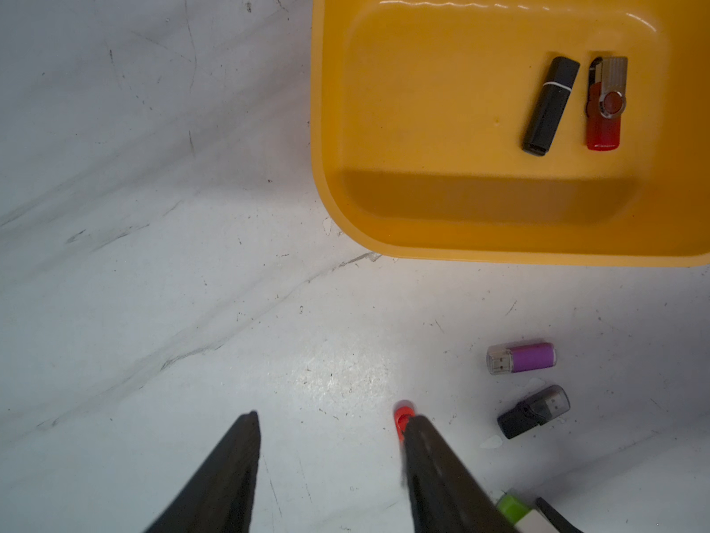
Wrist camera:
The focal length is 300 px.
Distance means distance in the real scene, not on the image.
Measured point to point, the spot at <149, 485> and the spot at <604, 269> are 38.7 centimeters apart.
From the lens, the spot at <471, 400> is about 24.1 centimeters away.
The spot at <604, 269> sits 23.3 centimeters from the camera.
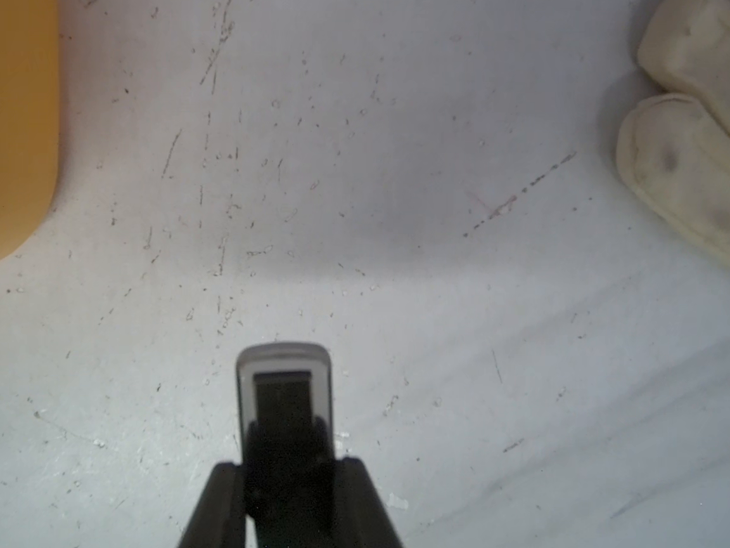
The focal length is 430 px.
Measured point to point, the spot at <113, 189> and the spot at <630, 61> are 21.2 centimeters apart.
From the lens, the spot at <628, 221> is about 19.9 centimeters away.
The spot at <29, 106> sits 11.3 centimeters from the camera.
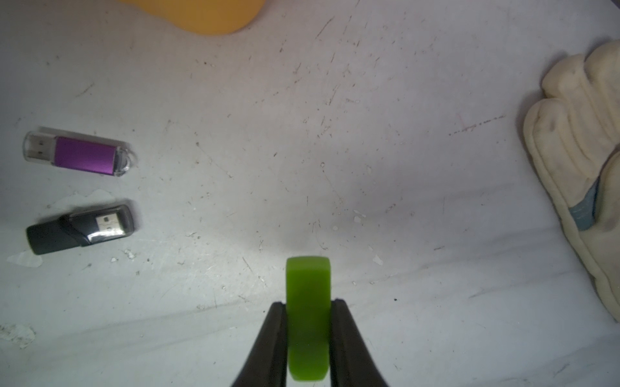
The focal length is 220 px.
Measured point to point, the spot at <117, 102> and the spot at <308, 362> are 17.3 centimeters apart.
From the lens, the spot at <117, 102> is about 13.6 centimeters away.
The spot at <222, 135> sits 14.7 centimeters from the camera.
